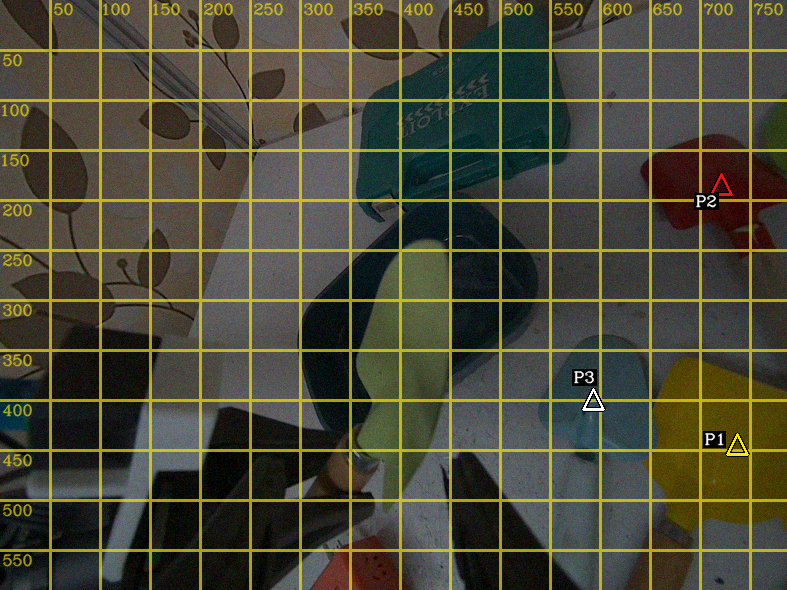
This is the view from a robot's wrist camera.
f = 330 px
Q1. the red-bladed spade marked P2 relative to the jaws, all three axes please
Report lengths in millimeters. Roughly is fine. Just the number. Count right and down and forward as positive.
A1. [269, -43, 191]

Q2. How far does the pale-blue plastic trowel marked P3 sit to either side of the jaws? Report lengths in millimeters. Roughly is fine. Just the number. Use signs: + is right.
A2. 175

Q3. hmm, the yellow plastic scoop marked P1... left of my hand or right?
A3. right

